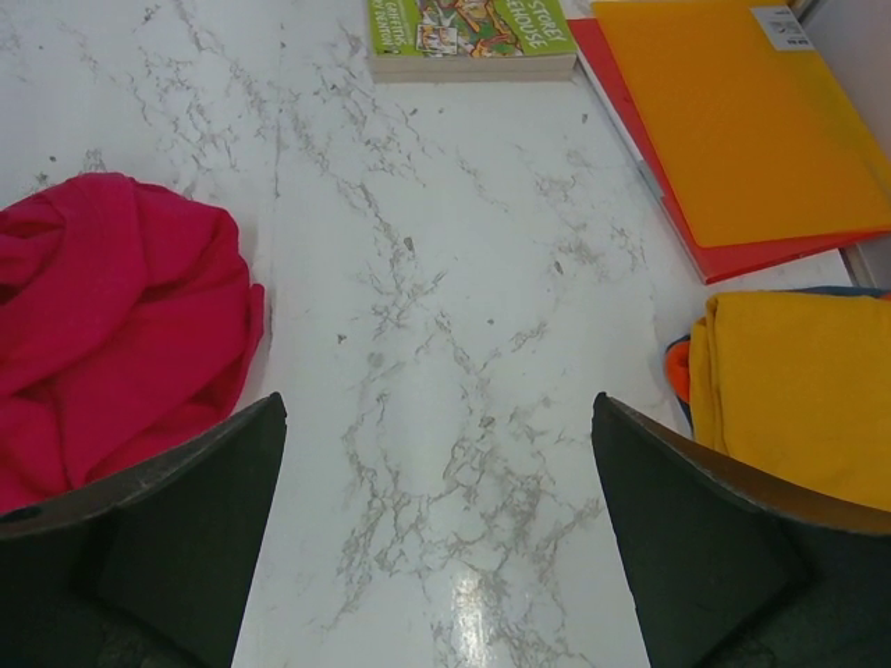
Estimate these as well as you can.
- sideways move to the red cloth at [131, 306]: left 20.0cm
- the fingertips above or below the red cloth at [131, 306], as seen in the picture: below
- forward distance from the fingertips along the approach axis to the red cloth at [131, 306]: 16.3cm
